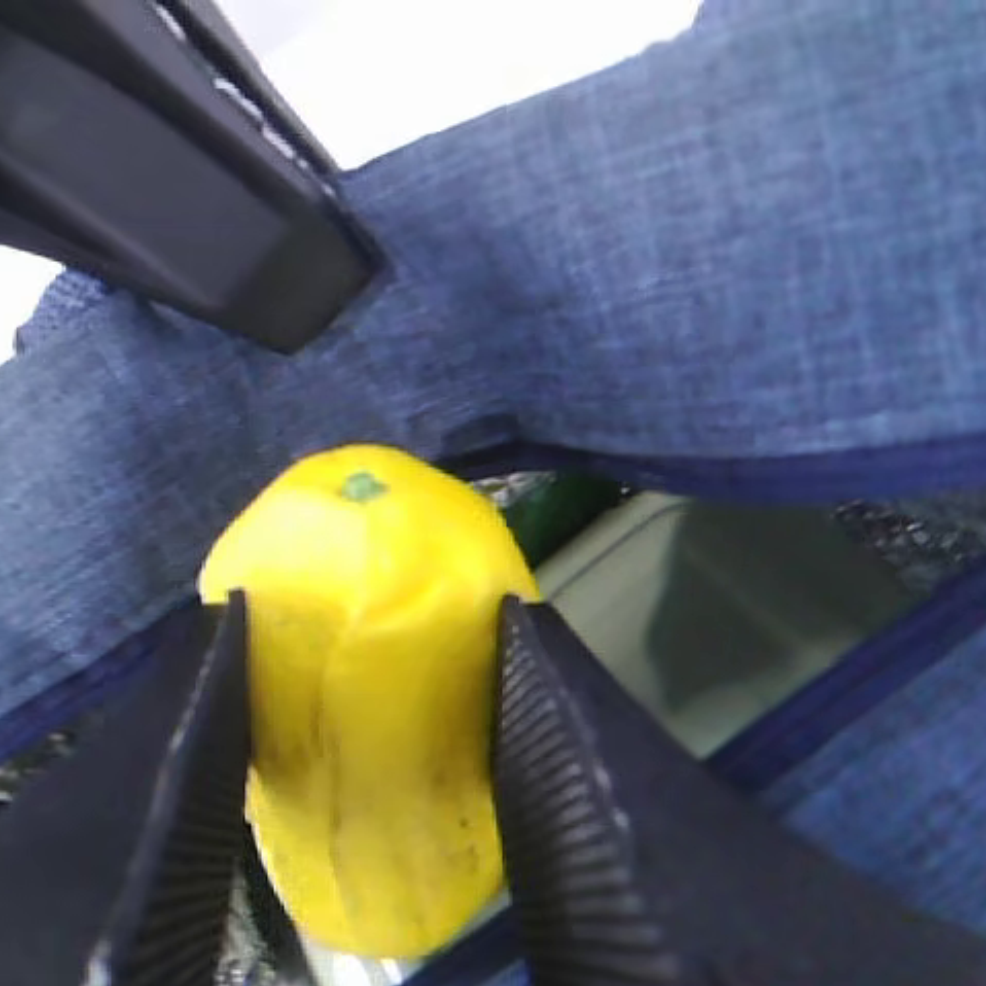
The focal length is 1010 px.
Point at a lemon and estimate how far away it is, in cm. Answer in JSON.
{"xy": [365, 680], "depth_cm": 11.0}
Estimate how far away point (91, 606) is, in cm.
15.4
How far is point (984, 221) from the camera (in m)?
0.108
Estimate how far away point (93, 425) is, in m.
0.157
